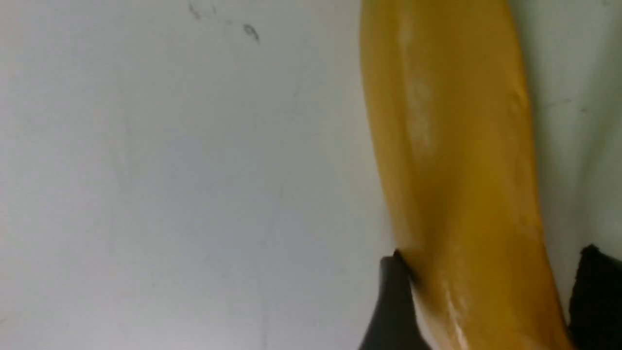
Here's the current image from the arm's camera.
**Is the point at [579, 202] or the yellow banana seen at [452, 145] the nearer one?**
the yellow banana seen at [452, 145]

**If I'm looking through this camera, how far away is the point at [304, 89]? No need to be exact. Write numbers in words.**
five inches

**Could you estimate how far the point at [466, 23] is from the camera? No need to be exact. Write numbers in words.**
four inches

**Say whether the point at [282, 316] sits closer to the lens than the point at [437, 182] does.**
no

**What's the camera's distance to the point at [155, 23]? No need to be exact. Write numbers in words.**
four inches

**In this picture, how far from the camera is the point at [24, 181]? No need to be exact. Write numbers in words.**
four inches

